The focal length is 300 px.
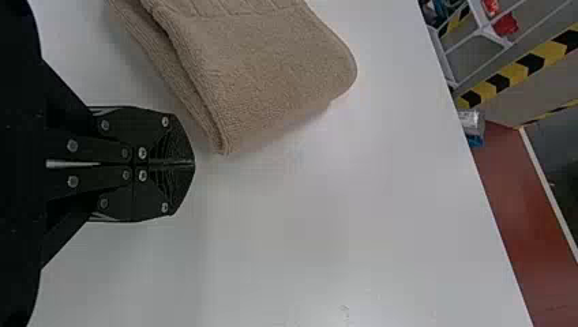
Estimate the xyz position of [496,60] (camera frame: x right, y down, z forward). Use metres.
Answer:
(1.332, -0.666, 1.920)

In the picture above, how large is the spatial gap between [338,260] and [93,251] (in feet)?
0.60

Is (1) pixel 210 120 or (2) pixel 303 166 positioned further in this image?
(2) pixel 303 166

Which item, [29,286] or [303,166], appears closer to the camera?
[29,286]

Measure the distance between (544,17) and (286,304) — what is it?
89.04 inches

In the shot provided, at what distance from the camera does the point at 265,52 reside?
0.931 ft

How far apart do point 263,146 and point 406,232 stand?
17.4 centimetres

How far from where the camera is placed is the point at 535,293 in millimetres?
1704

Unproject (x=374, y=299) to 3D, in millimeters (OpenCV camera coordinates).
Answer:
(71, 120, 258)

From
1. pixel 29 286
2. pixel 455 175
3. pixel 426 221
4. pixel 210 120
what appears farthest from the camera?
pixel 455 175

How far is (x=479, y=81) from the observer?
2.01 m

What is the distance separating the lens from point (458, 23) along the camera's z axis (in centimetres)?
221.0

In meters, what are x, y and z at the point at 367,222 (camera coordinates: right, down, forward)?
(0.072, 0.059, 0.288)

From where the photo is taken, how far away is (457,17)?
2.22 metres

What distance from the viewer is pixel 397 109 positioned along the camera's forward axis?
384 millimetres

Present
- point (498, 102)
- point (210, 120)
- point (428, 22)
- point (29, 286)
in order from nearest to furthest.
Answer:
point (29, 286) → point (210, 120) → point (498, 102) → point (428, 22)

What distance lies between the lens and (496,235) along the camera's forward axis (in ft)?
1.24

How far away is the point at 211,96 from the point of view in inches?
8.86

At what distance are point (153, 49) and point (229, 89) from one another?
0.214 ft

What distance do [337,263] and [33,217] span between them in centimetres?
21.2

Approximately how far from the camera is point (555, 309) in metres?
1.73

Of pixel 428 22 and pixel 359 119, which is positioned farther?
pixel 428 22

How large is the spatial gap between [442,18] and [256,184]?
8.963 feet
